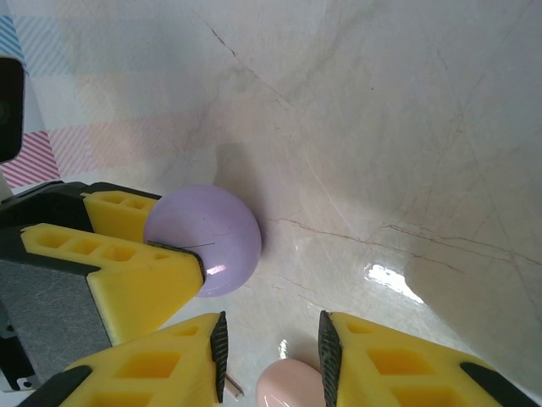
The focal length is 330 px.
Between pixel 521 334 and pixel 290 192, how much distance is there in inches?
2.98

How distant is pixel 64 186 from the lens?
0.159 metres

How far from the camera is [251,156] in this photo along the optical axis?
0.133 meters

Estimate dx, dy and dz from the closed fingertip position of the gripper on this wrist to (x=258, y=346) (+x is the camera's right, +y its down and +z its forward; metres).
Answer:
(-0.006, 0.040, 0.083)

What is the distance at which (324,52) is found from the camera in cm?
9.3

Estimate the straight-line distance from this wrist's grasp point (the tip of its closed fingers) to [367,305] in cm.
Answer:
3.5

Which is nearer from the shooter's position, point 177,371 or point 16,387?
point 177,371

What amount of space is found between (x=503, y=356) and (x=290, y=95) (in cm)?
9.1

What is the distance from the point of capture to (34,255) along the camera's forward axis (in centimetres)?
10.8

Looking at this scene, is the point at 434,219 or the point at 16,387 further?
the point at 16,387

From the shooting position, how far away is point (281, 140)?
0.383 ft

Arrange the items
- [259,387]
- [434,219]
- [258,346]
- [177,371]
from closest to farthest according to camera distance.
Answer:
1. [177,371]
2. [434,219]
3. [259,387]
4. [258,346]

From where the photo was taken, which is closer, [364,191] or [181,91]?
[364,191]

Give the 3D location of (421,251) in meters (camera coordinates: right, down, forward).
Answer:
(0.041, 0.012, 0.088)

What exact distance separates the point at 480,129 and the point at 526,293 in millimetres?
37

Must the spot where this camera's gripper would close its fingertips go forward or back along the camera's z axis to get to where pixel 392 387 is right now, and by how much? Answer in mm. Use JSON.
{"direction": "back", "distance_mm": 38}

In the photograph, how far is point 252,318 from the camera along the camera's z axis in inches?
6.77

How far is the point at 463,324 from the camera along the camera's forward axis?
0.085 metres

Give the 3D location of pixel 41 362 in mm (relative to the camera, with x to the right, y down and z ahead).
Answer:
(-82, 58, 120)

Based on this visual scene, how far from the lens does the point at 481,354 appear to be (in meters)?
0.083

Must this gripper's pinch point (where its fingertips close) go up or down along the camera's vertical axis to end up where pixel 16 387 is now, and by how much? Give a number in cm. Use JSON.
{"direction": "down", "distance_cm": 3.9}

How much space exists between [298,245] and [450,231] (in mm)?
57

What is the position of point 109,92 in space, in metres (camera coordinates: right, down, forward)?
(-0.114, -0.081, 0.240)

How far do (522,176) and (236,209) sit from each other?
9.0 centimetres

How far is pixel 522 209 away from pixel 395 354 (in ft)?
0.130

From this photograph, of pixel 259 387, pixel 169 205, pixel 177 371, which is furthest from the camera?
pixel 259 387

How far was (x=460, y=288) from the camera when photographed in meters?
0.083
